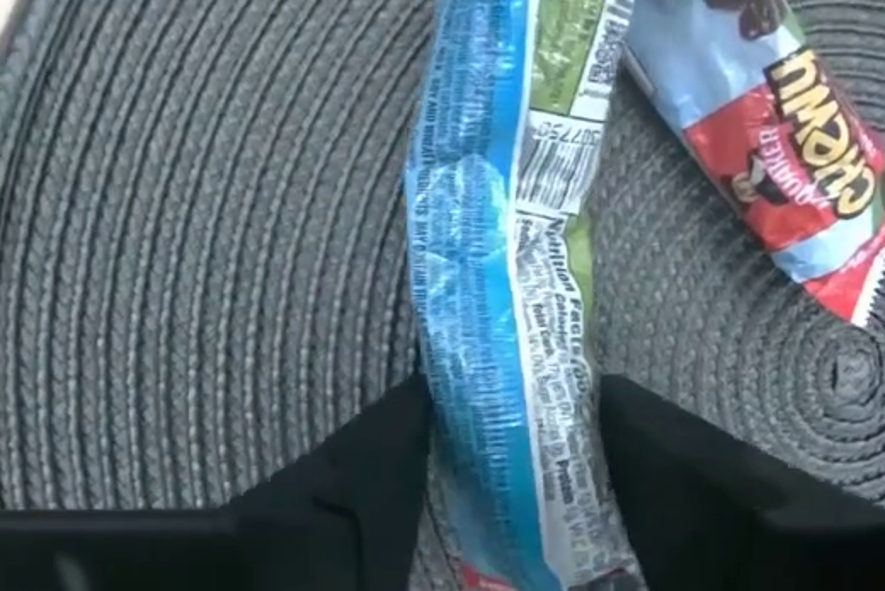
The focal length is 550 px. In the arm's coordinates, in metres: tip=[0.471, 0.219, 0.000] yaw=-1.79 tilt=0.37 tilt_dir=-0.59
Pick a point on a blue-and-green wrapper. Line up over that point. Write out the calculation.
Blue-and-green wrapper: pixel (506, 247)
Going straight down, the gripper lands at: (516, 393)
Error right in the image ≈ -0.006 m
Error up in the image ≈ 0.027 m
Image right, in the arm's axes = (cos(yaw), sin(yaw)) = (cos(-1.79), sin(-1.79)) = (-0.217, -0.976)
Image up, in the arm's axes = (-sin(yaw), cos(yaw)) = (0.976, -0.217)
Move = error right * image right + error up * image up = -0.006 * (-0.217, -0.976) + 0.027 * (0.976, -0.217) = (0.028, 0.000) m
New position = tip + move = (0.471, 0.219) + (0.028, 0.000) = (0.499, 0.219) m
Distance to move = sqrt(0.028^2 + 0.000^2) = 0.028 m
Lined up to begin with (within 0.02 m)? 0.028 >= 0.02, so no
